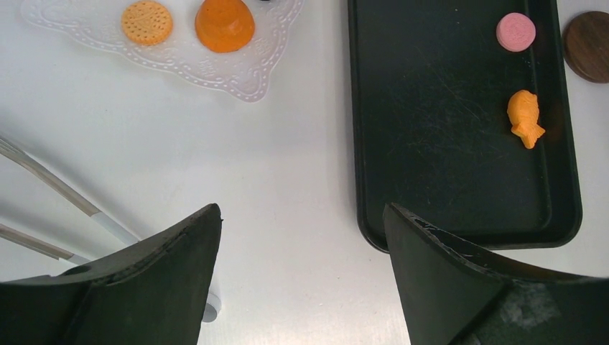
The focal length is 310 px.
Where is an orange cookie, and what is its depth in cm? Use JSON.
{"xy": [146, 21], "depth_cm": 31.0}
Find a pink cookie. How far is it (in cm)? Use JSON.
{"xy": [516, 31], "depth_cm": 35.8}
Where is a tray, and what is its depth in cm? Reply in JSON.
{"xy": [444, 163], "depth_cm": 33.8}
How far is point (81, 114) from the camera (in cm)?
30.7
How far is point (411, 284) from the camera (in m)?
0.11
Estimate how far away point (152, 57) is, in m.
0.31
